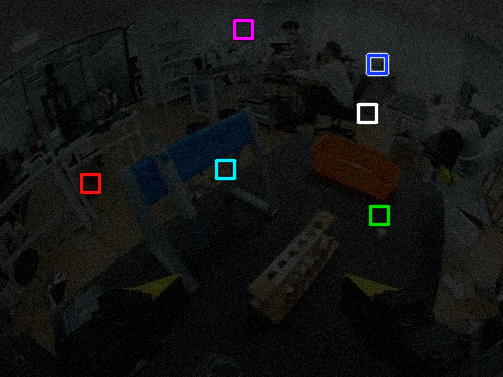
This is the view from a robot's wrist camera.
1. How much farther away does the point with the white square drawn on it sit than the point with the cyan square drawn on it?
1.29 m.
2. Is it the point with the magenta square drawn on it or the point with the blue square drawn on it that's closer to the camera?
The point with the blue square drawn on it.
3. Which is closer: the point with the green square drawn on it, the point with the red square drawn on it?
The point with the green square drawn on it.
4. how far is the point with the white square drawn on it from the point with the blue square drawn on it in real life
1.73 m.
